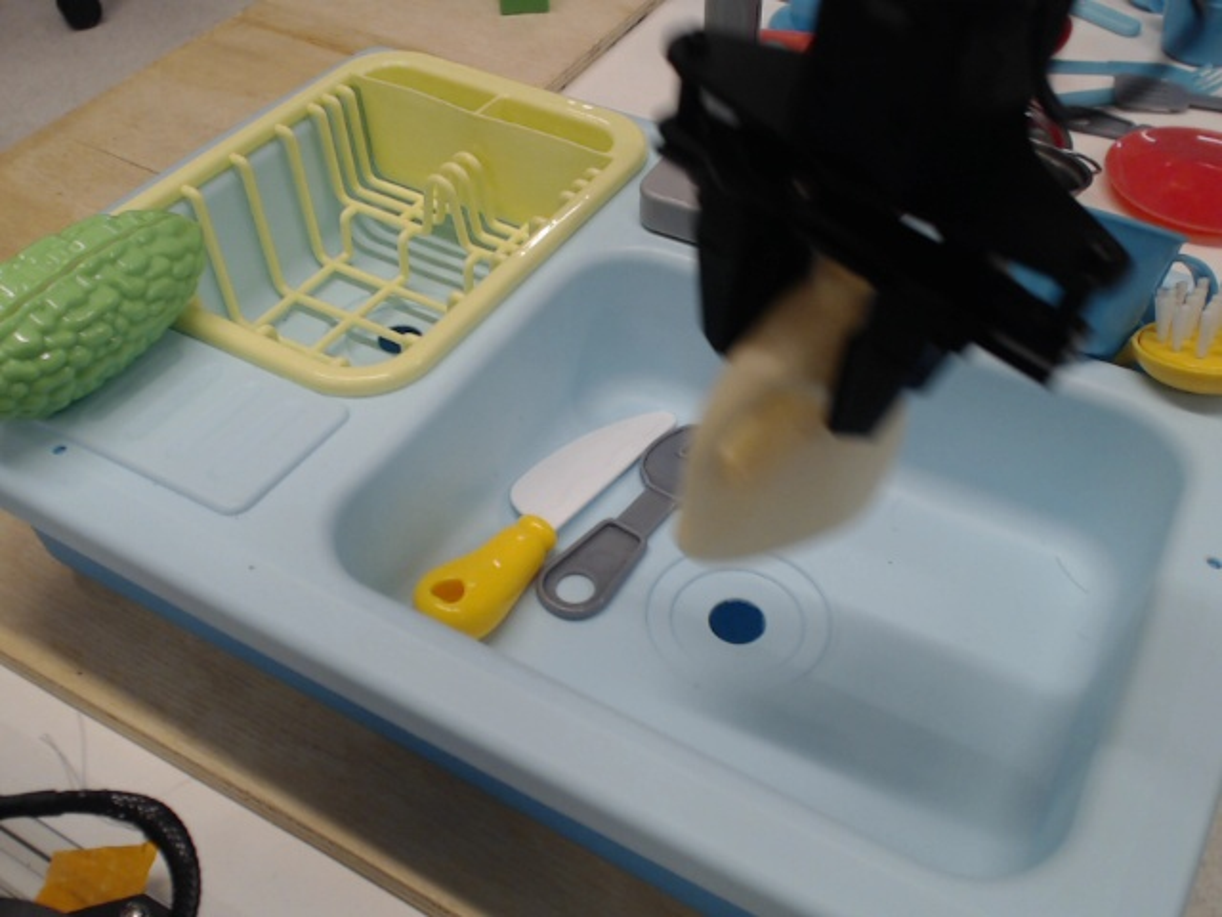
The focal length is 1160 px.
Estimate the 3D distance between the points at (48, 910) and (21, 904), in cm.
0.6
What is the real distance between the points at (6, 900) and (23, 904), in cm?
0.4
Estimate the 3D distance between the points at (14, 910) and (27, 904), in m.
0.003
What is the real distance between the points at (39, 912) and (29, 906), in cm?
0.3
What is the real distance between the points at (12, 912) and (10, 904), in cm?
0.2
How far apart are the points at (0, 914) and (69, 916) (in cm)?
1.5
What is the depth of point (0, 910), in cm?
25.5
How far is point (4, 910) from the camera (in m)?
0.26
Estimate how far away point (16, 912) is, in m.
0.26
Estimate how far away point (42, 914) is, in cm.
25.4
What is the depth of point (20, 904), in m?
0.26
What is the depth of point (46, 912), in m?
0.26
